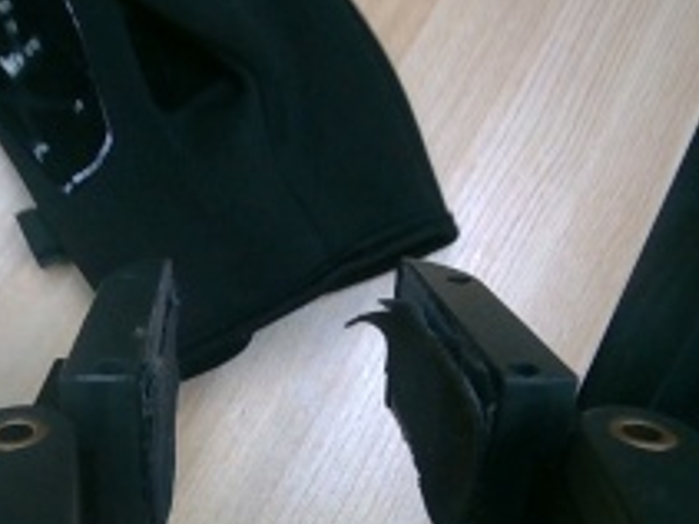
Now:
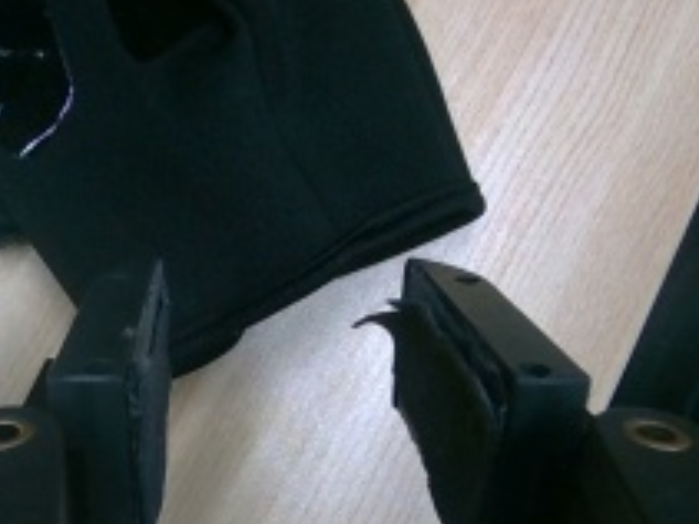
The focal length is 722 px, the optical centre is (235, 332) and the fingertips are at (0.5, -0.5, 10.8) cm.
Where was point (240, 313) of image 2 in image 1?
[247, 320]
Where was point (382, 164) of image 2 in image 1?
[369, 196]
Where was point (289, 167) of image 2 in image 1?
[290, 199]
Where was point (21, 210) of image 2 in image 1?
[66, 234]
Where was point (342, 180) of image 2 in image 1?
[335, 210]
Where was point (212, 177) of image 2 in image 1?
[225, 207]
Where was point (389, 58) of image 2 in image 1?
[374, 107]
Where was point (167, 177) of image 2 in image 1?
[187, 207]
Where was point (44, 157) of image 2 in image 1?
[85, 190]
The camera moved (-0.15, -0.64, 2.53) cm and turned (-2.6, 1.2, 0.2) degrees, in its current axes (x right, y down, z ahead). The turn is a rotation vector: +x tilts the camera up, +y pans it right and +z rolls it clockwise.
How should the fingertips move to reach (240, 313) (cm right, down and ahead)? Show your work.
Match in image 1: (247, 320)
Lens distortion: small
Corrected for the turn = (247, 320) rotated by (2.6, -1.2, -0.2) degrees = (232, 287)
Disparity in y = 287 - 313 = -26 px
Pixels from centre = 287 - 332 = -45 px
Depth = (focal length × move down - pixels from centre × move ahead) / disparity = (722 × (-0.64) - (-45) × 2.53) / (-26) = (-462.08 - (-113.85)) / (-26) = -348.23 / (-26) = 13.4 cm
Right of the camera = (x - centre x) × depth / focal length = (240 - 235) × 13.4 / 722 = 0.1 cm
Down from the camera = (y - centre y) × depth / focal length = (313 - 332) × 13.4 / 722 = -0.4 cm
From the fingertips = (right, down, depth) - fingertips = (0.1, -0.4, 13.4) - (0.5, -0.5, 10.8) = (-0.4, 0.1, 2.6) cm
Between the fingers? no
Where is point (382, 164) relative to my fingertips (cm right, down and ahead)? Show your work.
Match in image 1: (369, 196)
Lens distortion: small
Corrected for the turn = (369, 196) rotated by (2.6, -1.2, -0.2) degrees = (354, 162)
Disparity in x = 354 - 382 = -28 px
Pixels from centre = 354 - 235 = 119 px
Depth = (focal length × move right - pixels from centre × move ahead) / disparity = (722 × (-0.15) - 119 × 2.53) / (-28) = (-108.3 - 301.07) / (-28) = -409.37 / (-28) = 14.6 cm
Right of the camera = (x - centre x) × depth / focal length = (382 - 235) × 14.6 / 722 = 3.0 cm
Down from the camera = (y - centre y) × depth / focal length = (164 - 332) × 14.6 / 722 = -3.4 cm
From the fingertips = (right, down, depth) - fingertips = (3.0, -3.4, 14.6) - (0.5, -0.5, 10.8) = (2.5, -2.9, 3.8) cm
Between the fingers? no
